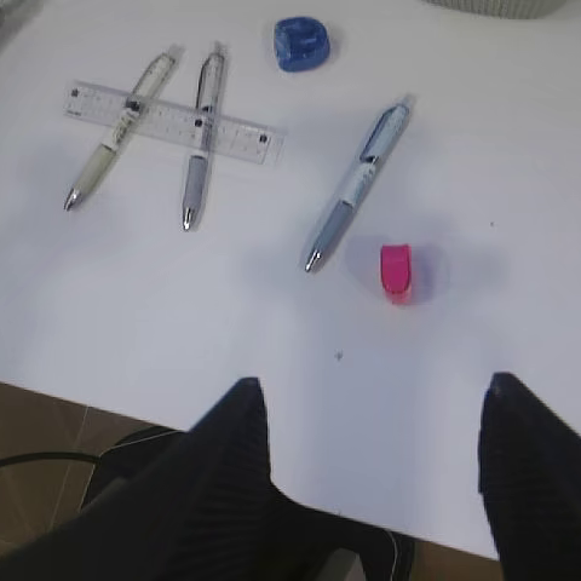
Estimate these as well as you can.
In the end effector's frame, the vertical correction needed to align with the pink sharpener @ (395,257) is 7.5 cm down.
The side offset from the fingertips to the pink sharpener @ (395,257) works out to 2.1 cm right.
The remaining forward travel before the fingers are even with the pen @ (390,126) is 32.4 cm.
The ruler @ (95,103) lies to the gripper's left.
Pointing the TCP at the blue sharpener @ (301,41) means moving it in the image up.
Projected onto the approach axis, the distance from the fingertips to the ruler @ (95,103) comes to 36.8 cm.
